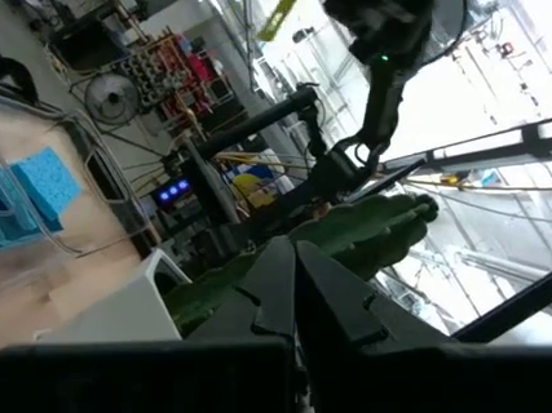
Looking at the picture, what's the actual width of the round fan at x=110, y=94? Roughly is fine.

0.38 meters

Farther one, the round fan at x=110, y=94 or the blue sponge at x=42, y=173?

The round fan

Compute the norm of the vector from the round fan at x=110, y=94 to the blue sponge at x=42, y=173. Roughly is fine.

2.91 meters

